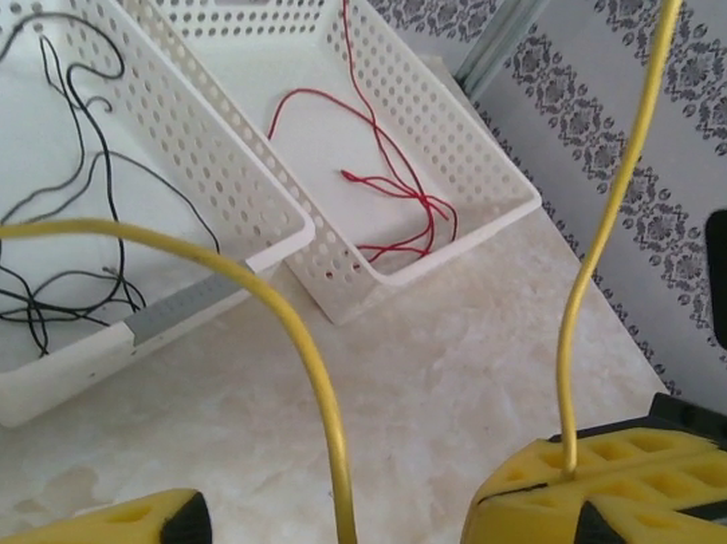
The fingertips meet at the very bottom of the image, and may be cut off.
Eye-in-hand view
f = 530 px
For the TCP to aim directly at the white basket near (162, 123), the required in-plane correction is 0.174 m to the left and 0.035 m up.
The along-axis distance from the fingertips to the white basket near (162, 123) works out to 0.353 m.
